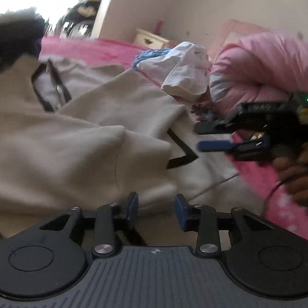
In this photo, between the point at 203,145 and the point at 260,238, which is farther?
the point at 203,145

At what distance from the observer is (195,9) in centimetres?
133.2

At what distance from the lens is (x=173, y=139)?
0.980 ft

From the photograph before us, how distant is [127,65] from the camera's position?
23.42 inches

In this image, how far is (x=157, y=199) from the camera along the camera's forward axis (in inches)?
6.70

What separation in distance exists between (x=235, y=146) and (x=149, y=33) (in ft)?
5.403

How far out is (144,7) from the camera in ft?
4.572

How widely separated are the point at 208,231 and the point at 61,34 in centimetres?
245.1

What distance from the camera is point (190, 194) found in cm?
22.1

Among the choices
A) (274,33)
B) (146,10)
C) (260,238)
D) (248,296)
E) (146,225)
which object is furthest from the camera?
(146,10)

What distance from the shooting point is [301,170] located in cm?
16.8

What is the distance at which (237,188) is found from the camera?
0.261 m

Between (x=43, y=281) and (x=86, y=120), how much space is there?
244 millimetres

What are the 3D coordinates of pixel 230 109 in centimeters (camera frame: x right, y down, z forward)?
(20.6, -12.2, 43.9)

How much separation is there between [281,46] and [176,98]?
1.093 feet

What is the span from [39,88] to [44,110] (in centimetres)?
11.2

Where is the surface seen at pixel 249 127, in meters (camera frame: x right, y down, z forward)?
(0.126, -0.036, 0.211)

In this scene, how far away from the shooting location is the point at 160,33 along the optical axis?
4.824ft

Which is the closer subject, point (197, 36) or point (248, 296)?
point (248, 296)

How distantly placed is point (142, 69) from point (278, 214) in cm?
57.2

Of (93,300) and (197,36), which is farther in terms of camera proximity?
(197,36)

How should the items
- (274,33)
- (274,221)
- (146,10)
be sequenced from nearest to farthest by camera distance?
(274,221) < (274,33) < (146,10)

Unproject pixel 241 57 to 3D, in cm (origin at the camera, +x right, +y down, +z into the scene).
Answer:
(22.8, -25.2, 37.5)
